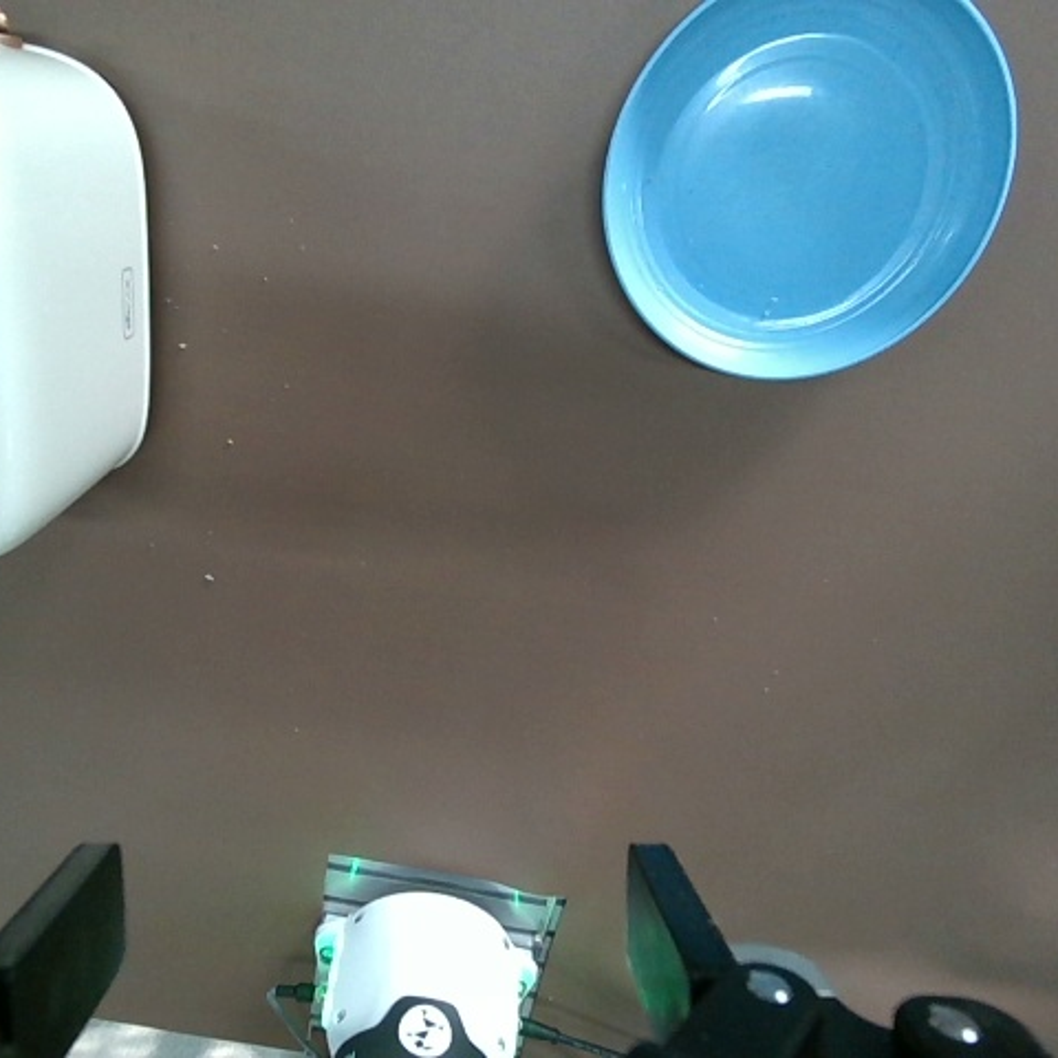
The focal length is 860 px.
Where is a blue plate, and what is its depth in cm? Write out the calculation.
Position in the image: (810, 159)
Edges: (605, 189), (1008, 189)
Apparent span = 1008 - 605 = 403 px
Real span ≈ 19.7 cm
Distance from the camera = focal length * real span / apparent span = 860 * 19.7 / 403 = 42.0 cm
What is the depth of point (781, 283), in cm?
46.3
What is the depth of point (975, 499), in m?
0.516
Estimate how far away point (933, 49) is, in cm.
40.7
